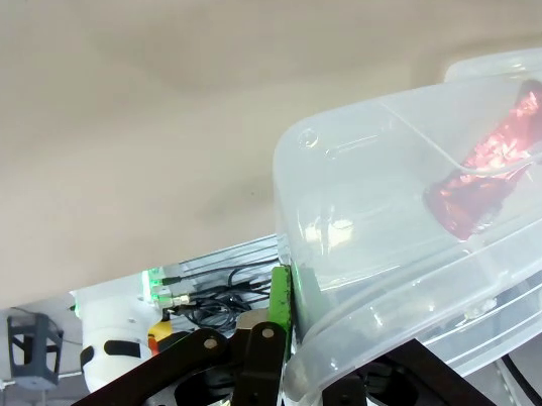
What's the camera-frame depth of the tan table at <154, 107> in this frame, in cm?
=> The depth is 27.8 centimeters.
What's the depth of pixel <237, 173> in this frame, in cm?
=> The depth is 35.4 centimeters.
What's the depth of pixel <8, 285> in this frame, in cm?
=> The depth is 38.6 centimeters.
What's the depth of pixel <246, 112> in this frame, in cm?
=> The depth is 30.5 centimeters.
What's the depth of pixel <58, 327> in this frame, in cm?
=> The depth is 210.6 centimeters.
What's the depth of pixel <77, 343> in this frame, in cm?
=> The depth is 231.3 centimeters.
